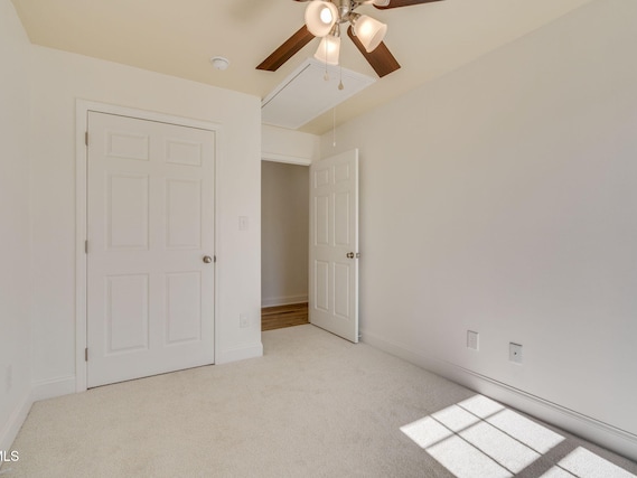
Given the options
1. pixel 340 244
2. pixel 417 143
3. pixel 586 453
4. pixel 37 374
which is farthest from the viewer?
pixel 340 244

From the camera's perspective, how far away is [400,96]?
291 centimetres

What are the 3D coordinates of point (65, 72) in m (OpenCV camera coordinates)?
(-1.80, -1.18, 2.22)

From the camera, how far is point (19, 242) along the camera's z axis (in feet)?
6.18

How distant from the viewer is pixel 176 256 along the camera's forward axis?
2592 mm

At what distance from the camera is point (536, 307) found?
196 cm

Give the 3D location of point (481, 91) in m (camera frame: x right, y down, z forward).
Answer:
(1.18, -1.07, 2.26)

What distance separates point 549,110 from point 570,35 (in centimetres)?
41

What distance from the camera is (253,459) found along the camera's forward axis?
1573 millimetres

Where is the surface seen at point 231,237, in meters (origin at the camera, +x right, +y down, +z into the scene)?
(-0.79, -0.01, 2.84)

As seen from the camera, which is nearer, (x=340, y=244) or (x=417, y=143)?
(x=417, y=143)

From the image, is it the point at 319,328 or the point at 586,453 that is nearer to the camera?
the point at 586,453

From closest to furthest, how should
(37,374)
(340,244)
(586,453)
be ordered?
(586,453), (37,374), (340,244)

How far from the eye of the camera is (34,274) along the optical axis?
2.12 meters

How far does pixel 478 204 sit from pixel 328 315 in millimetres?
2081

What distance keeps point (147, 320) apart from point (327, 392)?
152cm

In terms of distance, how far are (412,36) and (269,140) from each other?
204 centimetres

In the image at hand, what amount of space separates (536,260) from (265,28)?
2.23 metres

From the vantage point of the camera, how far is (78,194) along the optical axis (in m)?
2.25

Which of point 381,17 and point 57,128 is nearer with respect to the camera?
point 381,17

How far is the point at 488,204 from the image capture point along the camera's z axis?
223 cm

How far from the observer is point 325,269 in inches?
147

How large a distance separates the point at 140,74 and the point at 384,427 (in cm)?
306
